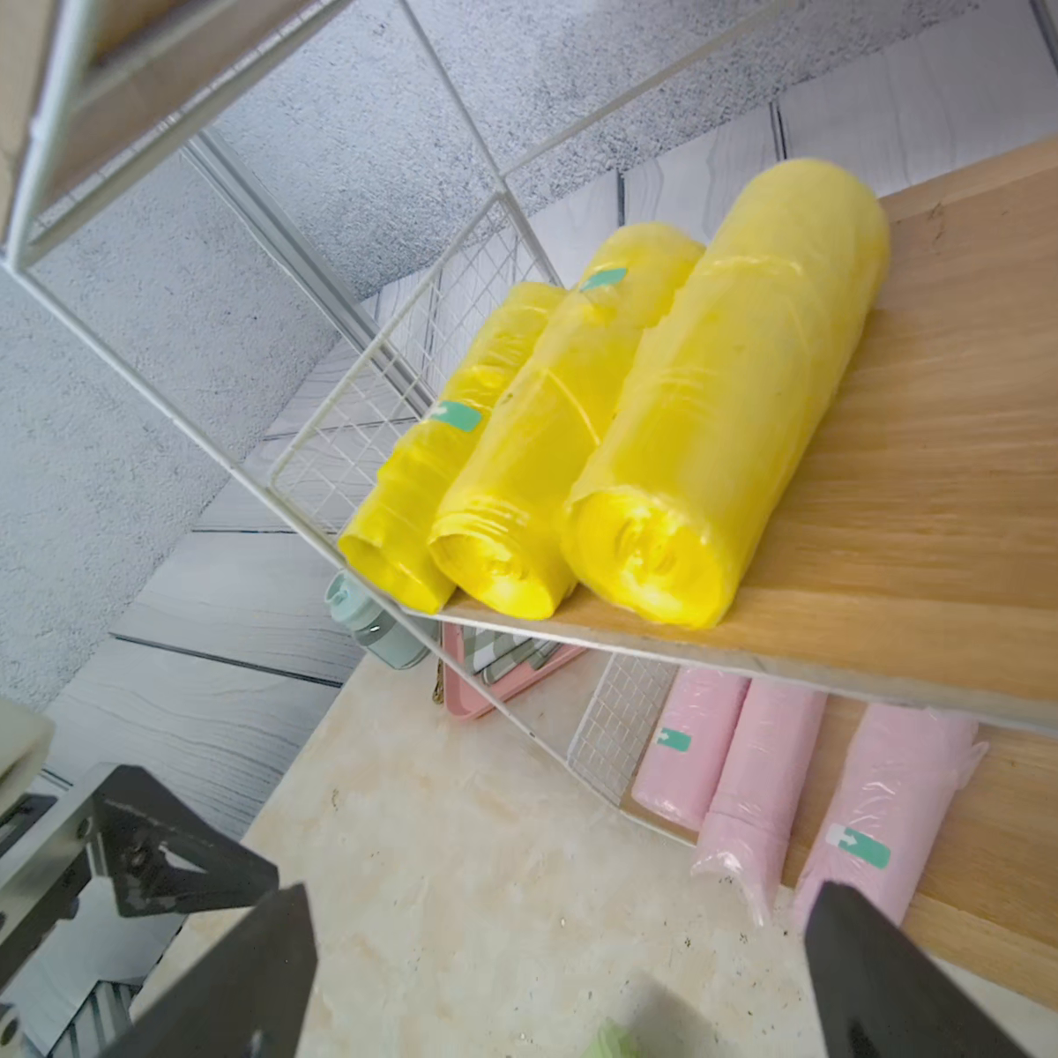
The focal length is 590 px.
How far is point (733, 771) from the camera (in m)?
0.332
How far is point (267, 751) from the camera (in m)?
0.716
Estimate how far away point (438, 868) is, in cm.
47.9
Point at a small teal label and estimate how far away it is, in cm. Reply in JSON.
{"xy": [450, 413], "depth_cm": 22.5}
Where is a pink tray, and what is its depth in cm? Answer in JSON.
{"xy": [462, 711], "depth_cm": 55.7}
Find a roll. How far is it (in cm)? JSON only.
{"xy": [738, 372], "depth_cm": 13.7}
